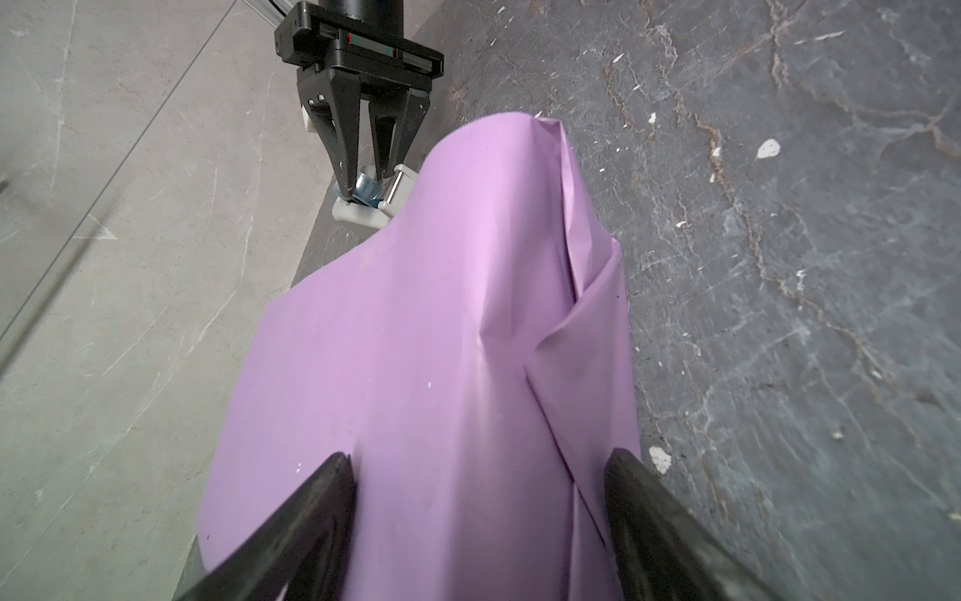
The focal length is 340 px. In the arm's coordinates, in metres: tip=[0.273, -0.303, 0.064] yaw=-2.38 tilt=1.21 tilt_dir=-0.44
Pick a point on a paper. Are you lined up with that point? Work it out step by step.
Paper: at (417, 338)
Where the gripper would land if lowered straight down: (477, 478)
Error right in the image ≈ 0.004 m
Error up in the image ≈ 0.029 m
Image right, in the arm's axes = (cos(yaw), sin(yaw)) = (cos(-2.38), sin(-2.38)) = (-0.724, -0.690)
Image up, in the arm's axes = (-sin(yaw), cos(yaw)) = (0.690, -0.724)
Move = error right * image right + error up * image up = 0.004 * (-0.724, -0.690) + 0.029 * (0.690, -0.724) = (0.017, -0.024) m
New position = tip + move = (0.273, -0.303) + (0.017, -0.024) = (0.290, -0.327) m
Distance to move = sqrt(0.017^2 + (-0.024)^2) = 0.029 m
Lined up (within 0.02 m)? 0.029 >= 0.02, so no
